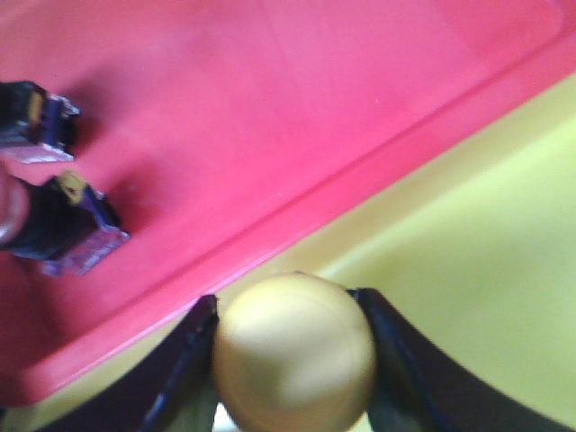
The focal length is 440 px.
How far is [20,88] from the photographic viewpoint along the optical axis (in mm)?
203

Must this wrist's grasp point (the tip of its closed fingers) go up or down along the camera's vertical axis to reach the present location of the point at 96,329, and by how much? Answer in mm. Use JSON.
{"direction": "down", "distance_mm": 19}

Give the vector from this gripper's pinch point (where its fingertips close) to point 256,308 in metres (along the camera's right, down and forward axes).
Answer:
(-0.009, -0.009, -0.018)

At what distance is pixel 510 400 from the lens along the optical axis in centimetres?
6.8

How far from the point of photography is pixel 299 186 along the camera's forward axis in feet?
0.69

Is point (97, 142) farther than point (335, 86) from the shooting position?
Yes

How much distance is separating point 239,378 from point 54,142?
17.7cm

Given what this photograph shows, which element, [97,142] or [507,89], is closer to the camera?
[507,89]

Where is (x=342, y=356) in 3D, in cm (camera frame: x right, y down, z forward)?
(1.2, 3.2, 9.3)

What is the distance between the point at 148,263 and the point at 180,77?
0.10 meters

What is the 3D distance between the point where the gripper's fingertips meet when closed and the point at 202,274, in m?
0.07

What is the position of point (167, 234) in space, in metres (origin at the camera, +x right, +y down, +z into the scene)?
(-0.058, 0.014, 0.219)

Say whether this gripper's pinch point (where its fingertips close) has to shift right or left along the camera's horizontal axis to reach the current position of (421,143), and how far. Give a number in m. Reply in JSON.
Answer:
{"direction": "right", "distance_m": 0.051}

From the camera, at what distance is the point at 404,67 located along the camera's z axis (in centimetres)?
21.4

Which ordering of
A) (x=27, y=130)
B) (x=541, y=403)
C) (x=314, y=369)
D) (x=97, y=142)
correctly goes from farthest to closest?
(x=97, y=142)
(x=27, y=130)
(x=541, y=403)
(x=314, y=369)

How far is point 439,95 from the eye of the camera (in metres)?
0.21

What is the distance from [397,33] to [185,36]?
0.11 metres

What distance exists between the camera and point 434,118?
0.583ft

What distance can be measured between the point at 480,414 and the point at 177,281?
137 mm

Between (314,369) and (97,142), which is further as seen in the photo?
(97,142)

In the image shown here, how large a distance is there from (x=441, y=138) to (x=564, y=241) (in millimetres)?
68

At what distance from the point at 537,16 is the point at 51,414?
276 mm

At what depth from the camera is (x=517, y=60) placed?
0.20 meters

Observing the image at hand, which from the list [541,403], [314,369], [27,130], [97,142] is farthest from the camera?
[97,142]

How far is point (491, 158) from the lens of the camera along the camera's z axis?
19.1 centimetres

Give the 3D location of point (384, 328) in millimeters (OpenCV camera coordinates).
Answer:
(21, 26, 94)

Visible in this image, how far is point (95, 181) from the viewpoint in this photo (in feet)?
0.77
